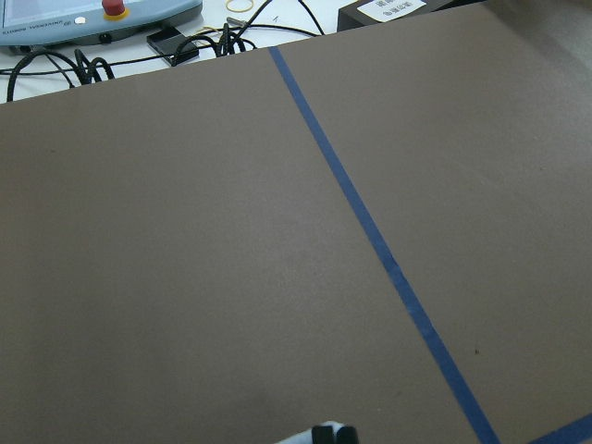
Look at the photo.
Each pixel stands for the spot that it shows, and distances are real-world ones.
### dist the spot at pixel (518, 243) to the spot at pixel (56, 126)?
About 38.7 centimetres

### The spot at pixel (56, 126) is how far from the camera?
About 37.4 centimetres

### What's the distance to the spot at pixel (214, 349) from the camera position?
About 25.9 centimetres

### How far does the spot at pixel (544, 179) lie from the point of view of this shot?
About 33.9 centimetres

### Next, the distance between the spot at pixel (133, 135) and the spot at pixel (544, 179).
About 34.0 centimetres

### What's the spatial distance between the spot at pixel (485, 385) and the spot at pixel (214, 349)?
About 16.0 centimetres

